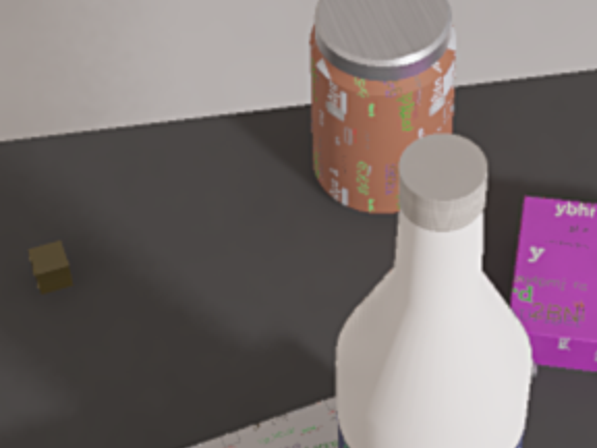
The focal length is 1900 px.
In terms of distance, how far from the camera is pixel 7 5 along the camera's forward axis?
246.4cm

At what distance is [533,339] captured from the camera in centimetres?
94.1

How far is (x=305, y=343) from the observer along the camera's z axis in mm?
971

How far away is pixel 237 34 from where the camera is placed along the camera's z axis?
7.941 feet

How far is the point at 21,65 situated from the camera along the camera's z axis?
239.8 centimetres

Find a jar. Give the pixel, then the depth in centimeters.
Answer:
(378, 79), 93.7 centimeters

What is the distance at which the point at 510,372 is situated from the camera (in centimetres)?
71.8

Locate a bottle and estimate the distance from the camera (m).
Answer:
(430,420), 0.711 m

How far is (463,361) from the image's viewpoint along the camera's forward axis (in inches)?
27.57

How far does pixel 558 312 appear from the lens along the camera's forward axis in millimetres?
945
